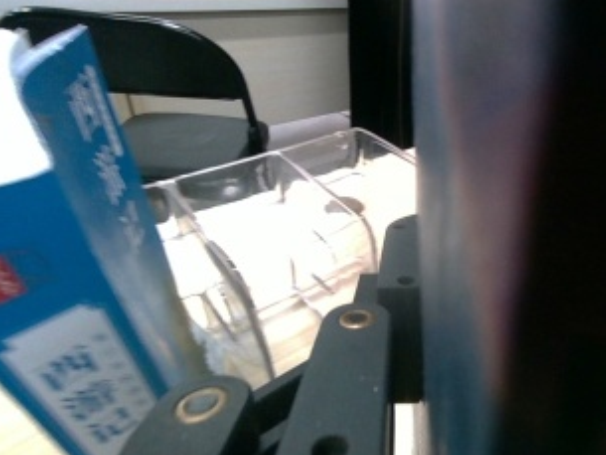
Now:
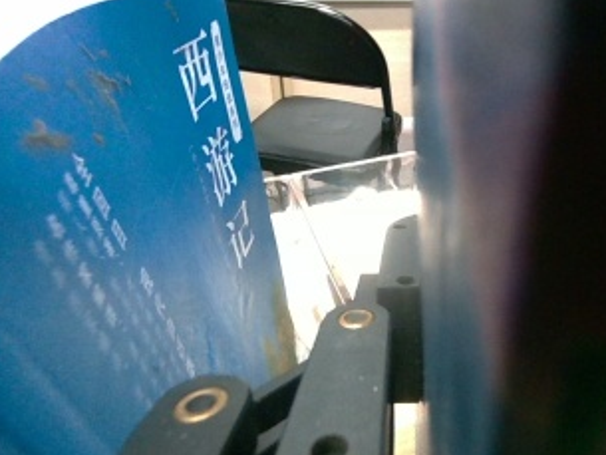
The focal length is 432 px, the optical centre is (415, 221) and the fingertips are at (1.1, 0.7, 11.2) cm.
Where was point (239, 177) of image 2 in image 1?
[126, 183]
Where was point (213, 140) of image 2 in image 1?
[100, 154]
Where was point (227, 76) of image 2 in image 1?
[106, 106]
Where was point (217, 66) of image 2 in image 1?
[96, 99]
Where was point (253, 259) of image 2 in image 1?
[146, 249]
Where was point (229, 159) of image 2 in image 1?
[116, 170]
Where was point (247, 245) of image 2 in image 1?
[139, 237]
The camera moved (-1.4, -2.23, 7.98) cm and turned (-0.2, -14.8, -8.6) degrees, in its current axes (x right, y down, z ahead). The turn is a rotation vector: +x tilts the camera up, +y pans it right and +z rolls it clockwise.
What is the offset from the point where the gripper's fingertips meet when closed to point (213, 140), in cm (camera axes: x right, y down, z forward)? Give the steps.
Match in image 1: (100, 154)
Lens distortion: small
With the camera's turn undone = (100, 154) rotated by (0.2, 14.8, 8.6) degrees = (257, 129)
Shift in x = 257 − 213 = 44 px
Pixels from centre = 257 − 415 = -158 px
Depth = (focal length × move right − pixels from centre × move ahead) / shift = (432 × (-1.4) − (-158) × 7.98) / 44 = (-604.8 − (-1260.84)) / 44 = 656.04 / 44 = 14.9 cm
Right of the camera = (x − centre x) × depth / focal length = (213 − 415) × 14.9 / 432 = -7.0 cm
Down from the camera = (y − centre y) × depth / focal length = (140 − 221) × 14.9 / 432 = -2.8 cm
From the fingertips = (right, down, depth) − fingertips = (-7.0, -2.8, 14.9) − (1.1, 0.7, 11.2) = (-8.1, -3.5, 3.7) cm
Between the fingers? no
